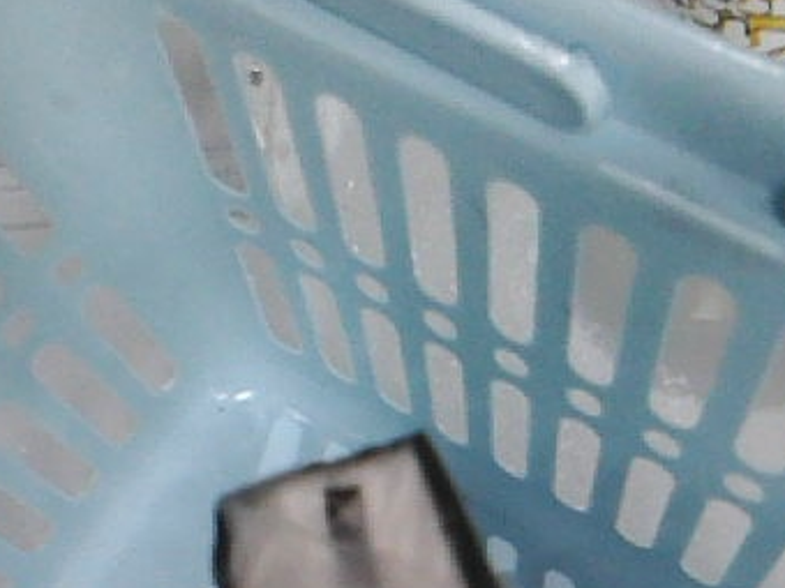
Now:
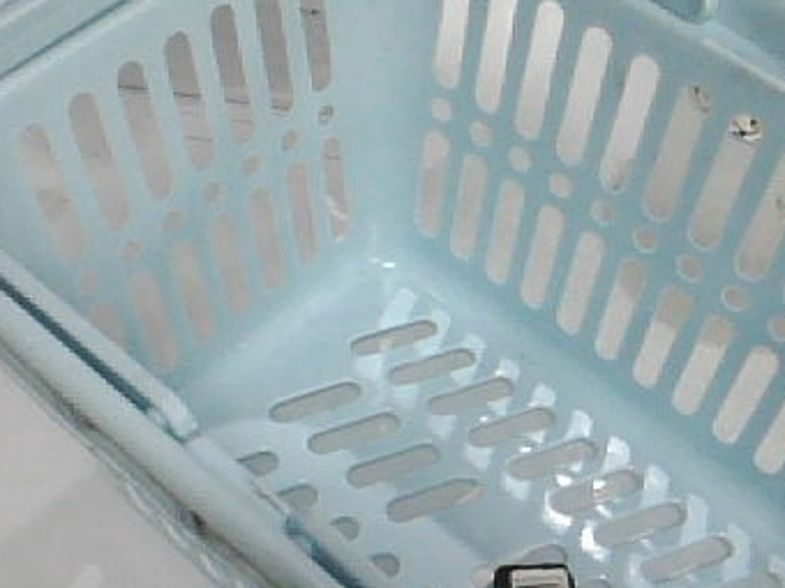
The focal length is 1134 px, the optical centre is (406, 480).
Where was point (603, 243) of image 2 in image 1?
[524, 392]
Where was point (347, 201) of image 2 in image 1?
[159, 344]
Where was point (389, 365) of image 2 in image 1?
hidden
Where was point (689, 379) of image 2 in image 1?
[699, 552]
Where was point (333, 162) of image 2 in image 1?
[111, 315]
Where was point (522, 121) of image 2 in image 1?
[356, 245]
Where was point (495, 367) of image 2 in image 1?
hidden
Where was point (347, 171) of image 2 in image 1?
[140, 316]
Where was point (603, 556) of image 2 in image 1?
out of view
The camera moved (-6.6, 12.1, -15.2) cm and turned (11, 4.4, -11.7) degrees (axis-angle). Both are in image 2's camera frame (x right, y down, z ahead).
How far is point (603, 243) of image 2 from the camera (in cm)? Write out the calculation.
Same point in image 1: (524, 392)
Lens distortion: small
Without the rotation = (524, 392) rotated by (-11, -4.4, 11.7) degrees = (430, 626)
Parallax in y = 626 - 243 = 383 px
Pixels from centre = 626 - 480 = 146 px
Depth = (focal length × move down - pixels from centre × move ahead) / parallax = (1134 × 12.1 - 146 × (-15.2)) / 383 = (13721.4 - (-2219.2)) / 383 = 15940.6 / 383 = 41.6 cm
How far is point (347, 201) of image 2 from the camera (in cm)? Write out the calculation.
Same point in image 1: (159, 344)
Lens distortion: small
Without the rotation = (159, 344) rotated by (-11, -4.4, 11.7) degrees = (80, 504)
Parallax in y = 504 - 201 = 303 px
Pixels from centre = 504 - 480 = 24 px
Depth = (focal length × move down - pixels from centre × move ahead) / parallax = (1134 × 12.1 - 24 × (-15.2)) / 303 = (13721.4 - (-364.8)) / 303 = 14086.2 / 303 = 46.5 cm
